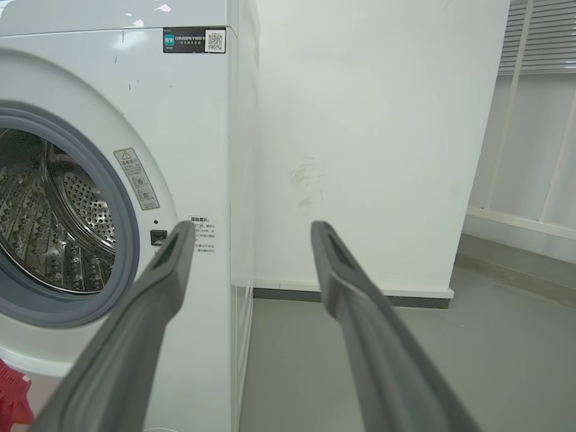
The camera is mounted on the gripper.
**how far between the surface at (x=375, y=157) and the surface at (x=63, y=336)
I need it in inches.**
35.4

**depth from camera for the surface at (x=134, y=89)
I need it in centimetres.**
30.5

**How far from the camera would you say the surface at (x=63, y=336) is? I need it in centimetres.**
43.3

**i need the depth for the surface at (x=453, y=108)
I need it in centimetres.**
91.3

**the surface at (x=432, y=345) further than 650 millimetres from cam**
Yep

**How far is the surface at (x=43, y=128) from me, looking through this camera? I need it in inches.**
12.8

